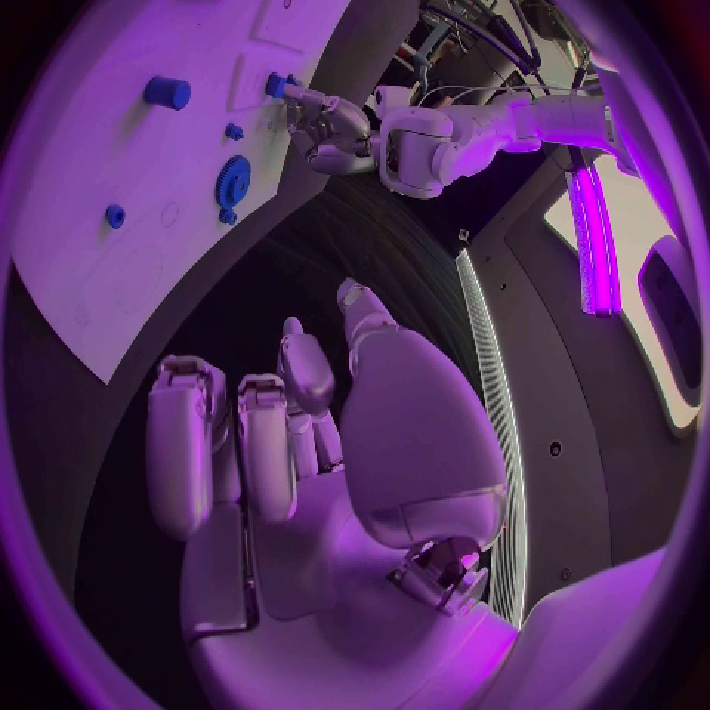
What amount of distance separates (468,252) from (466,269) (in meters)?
0.365

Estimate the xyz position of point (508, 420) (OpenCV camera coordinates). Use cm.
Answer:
(134.7, 45.7, 135.9)

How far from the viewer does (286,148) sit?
11.19 inches

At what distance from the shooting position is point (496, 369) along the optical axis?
1678 mm

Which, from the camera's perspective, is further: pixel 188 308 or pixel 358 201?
pixel 358 201

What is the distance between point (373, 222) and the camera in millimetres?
1464

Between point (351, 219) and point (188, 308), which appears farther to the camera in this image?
point (351, 219)

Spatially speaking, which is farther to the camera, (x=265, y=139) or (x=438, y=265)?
(x=438, y=265)

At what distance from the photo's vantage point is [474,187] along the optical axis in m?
2.337

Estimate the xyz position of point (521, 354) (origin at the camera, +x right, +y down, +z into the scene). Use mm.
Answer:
(1596, 1, 1463)

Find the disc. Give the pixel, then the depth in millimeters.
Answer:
(232, 184), 197 millimeters

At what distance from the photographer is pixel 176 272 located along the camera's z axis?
195 millimetres

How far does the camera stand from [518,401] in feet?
4.371

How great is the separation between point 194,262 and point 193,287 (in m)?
0.049

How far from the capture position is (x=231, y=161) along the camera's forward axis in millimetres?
180

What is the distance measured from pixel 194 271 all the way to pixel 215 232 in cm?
5.7

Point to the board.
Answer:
(89,283)

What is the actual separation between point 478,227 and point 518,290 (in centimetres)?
150.2

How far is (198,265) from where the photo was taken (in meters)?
0.246
